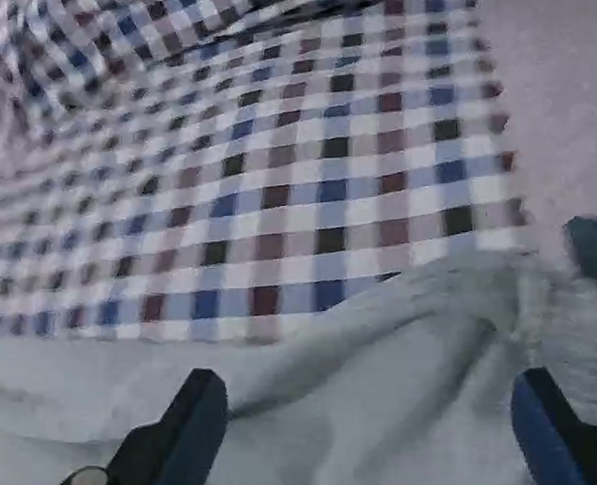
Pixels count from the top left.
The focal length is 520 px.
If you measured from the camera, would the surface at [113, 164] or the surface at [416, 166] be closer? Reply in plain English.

That would be the surface at [416, 166].

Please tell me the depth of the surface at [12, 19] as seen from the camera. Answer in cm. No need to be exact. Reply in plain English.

About 65 cm.

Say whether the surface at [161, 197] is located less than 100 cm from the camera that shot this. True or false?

true

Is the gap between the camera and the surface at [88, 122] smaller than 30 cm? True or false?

false

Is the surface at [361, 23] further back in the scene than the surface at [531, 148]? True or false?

true

